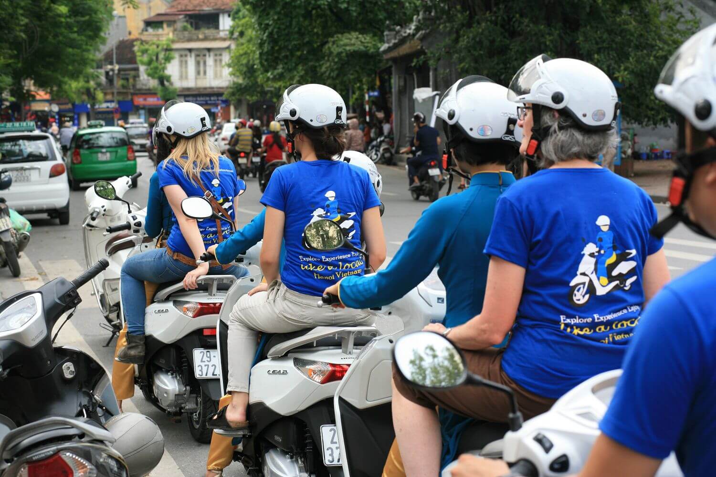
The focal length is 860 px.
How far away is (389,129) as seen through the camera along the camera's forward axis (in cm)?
3434

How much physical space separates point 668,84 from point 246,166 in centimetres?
2541

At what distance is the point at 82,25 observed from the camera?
2745cm

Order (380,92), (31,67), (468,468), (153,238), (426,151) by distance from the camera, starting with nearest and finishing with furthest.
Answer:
(468,468)
(153,238)
(426,151)
(31,67)
(380,92)

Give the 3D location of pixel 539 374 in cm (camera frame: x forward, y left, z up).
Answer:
(217, -46, -34)

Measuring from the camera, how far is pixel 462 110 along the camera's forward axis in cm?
262

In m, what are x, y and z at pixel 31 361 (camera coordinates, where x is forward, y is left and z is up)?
(3.09, 1.17, -0.44)

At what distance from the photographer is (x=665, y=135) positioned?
27234 millimetres

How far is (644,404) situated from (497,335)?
2.89 ft

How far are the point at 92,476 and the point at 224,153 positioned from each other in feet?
84.4

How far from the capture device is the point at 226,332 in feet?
14.1

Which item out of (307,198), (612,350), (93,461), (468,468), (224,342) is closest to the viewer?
(468,468)

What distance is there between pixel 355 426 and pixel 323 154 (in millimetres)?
1265

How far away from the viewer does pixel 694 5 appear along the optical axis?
25516 millimetres

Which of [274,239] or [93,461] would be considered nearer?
[93,461]

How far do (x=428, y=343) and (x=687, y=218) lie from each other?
0.60 m

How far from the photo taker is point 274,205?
11.8 feet

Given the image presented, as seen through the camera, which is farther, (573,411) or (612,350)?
(612,350)

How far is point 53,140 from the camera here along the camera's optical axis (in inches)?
647

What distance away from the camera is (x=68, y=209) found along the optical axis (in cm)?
1622

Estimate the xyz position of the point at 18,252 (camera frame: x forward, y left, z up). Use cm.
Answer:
(1153, 454, -19)

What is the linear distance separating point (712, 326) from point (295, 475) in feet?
7.83

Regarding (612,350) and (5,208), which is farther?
(5,208)
